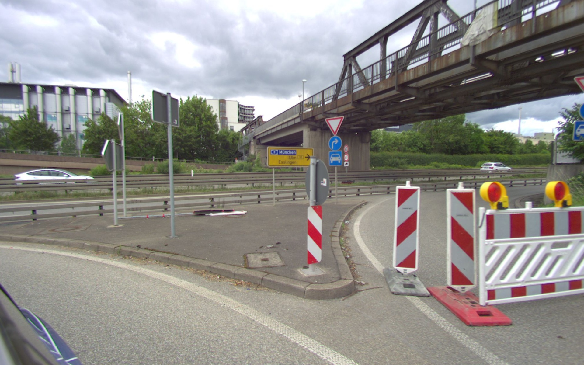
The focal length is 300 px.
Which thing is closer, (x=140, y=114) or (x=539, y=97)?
(x=539, y=97)

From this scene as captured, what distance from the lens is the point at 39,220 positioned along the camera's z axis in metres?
9.34

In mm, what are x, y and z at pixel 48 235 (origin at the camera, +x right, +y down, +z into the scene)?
(-5521, 1206, 7002)

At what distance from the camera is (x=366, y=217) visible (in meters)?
9.95

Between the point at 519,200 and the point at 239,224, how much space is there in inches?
560

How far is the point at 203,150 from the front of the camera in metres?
55.6

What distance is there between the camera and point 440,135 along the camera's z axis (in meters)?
74.7

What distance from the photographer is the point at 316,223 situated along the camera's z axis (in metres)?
7.99

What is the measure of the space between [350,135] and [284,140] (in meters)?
16.8

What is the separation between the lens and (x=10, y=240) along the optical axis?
23.1ft

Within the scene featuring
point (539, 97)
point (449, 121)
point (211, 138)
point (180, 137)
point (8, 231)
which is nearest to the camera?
point (8, 231)

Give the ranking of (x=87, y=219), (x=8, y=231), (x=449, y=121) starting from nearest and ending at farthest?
(x=8, y=231)
(x=87, y=219)
(x=449, y=121)

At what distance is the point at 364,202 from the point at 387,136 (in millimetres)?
65824

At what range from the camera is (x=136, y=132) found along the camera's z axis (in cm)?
5334

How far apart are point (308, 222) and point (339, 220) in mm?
941

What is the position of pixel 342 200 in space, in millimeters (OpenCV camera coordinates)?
(2479, 858, 13711)

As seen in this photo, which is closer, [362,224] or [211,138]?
[362,224]

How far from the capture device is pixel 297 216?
9.02 metres

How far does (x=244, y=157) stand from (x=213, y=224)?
46.4m

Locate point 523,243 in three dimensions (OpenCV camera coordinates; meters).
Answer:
(4.84, 1.24, 6.22)

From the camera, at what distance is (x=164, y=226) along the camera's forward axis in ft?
25.2

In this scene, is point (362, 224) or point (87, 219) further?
point (87, 219)

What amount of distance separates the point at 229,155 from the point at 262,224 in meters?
51.3
